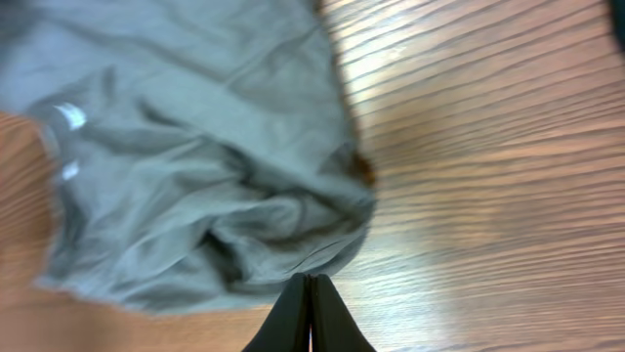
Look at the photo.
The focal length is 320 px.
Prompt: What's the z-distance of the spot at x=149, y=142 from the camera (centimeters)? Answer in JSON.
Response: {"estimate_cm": 26.8}

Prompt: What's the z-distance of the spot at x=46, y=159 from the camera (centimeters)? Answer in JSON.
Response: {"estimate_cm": 31.7}

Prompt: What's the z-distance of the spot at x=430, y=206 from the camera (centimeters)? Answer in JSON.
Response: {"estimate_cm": 24.1}

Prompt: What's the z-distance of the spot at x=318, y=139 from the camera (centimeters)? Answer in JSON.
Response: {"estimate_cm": 23.9}

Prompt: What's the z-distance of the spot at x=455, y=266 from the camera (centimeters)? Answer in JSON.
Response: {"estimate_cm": 24.9}

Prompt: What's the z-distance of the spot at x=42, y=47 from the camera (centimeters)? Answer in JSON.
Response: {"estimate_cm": 27.1}

